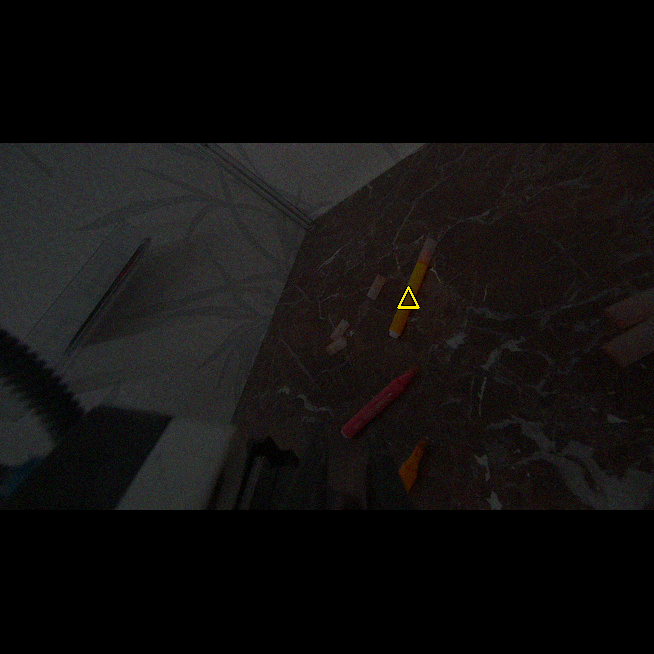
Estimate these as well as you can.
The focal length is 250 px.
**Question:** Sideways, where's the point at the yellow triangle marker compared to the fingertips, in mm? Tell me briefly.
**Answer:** From here, 87 millimeters right.

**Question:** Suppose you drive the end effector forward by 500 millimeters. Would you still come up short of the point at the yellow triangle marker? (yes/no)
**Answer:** no

